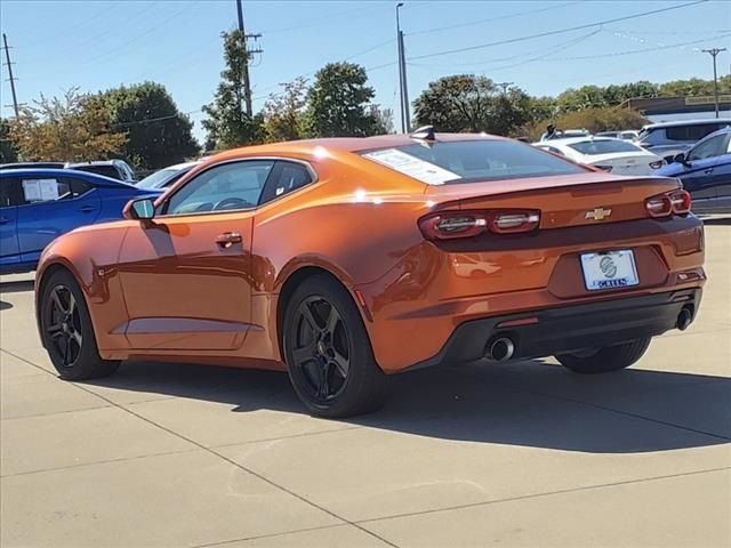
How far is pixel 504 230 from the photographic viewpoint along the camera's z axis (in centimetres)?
468

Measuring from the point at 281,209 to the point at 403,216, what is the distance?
3.02 feet

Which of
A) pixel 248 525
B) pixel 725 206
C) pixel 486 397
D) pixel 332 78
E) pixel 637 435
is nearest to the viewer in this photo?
pixel 248 525

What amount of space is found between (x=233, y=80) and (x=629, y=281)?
126 ft

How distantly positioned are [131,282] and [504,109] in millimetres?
59770

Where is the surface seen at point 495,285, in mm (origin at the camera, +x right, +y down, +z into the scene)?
(590, 55, 4621)

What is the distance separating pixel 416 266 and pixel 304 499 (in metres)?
1.19

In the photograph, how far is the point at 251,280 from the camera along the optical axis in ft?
18.0

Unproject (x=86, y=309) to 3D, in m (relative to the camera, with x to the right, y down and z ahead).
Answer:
(-1.84, 0.24, 6.68)

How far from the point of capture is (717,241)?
12648 millimetres

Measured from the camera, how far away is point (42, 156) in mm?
50281

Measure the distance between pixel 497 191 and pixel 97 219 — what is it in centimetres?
935

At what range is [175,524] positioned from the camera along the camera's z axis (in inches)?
158

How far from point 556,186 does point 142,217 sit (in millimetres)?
2701

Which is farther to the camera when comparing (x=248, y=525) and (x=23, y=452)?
(x=23, y=452)

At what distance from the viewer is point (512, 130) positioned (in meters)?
63.8

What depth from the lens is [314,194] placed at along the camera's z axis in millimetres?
5289

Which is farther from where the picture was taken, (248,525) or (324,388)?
(324,388)

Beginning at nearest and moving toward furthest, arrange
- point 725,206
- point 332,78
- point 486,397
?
point 486,397
point 725,206
point 332,78

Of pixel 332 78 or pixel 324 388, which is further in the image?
pixel 332 78

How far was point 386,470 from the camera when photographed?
173 inches

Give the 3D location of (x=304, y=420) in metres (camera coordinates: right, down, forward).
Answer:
(-0.32, 0.77, 5.32)

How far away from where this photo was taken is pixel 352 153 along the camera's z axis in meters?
5.42
